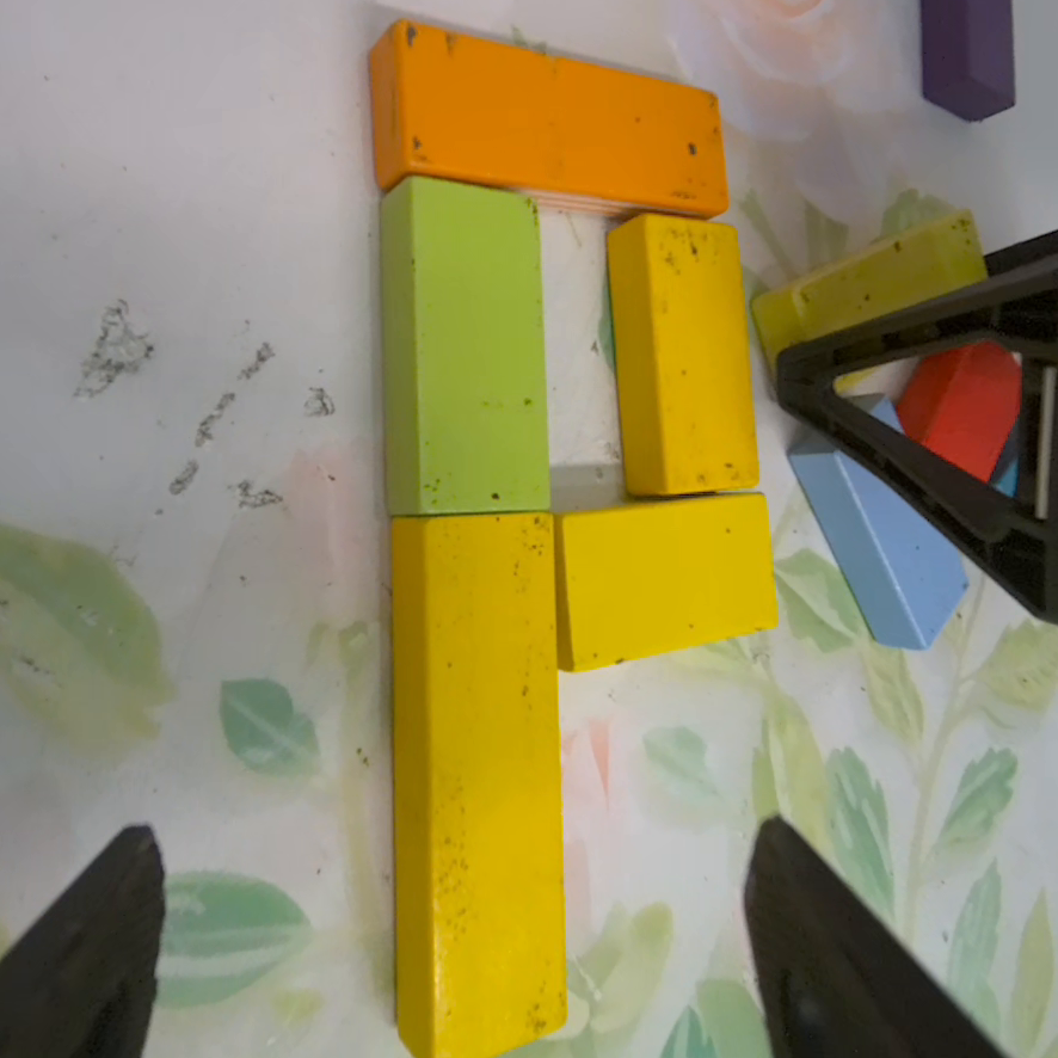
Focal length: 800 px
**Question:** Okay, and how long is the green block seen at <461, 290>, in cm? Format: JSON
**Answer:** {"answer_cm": 6}

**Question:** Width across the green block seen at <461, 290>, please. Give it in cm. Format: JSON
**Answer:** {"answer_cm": 3}

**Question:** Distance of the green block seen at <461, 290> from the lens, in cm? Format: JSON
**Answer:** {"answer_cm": 16}

